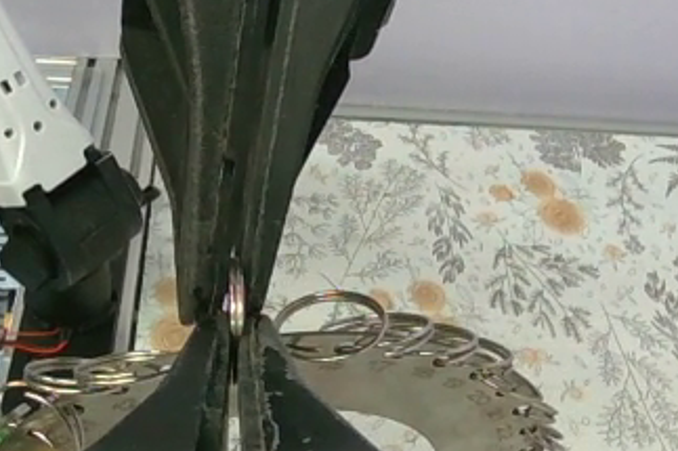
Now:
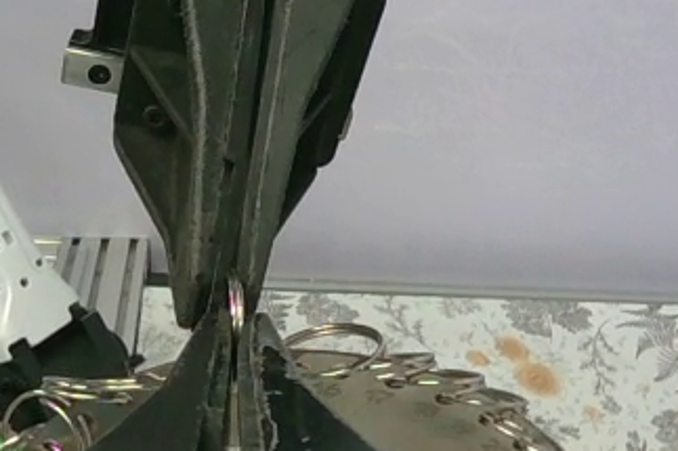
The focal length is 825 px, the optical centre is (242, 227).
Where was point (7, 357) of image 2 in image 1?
[21, 203]
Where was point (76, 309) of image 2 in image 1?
[91, 152]
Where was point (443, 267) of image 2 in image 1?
[474, 93]
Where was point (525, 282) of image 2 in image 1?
[559, 110]
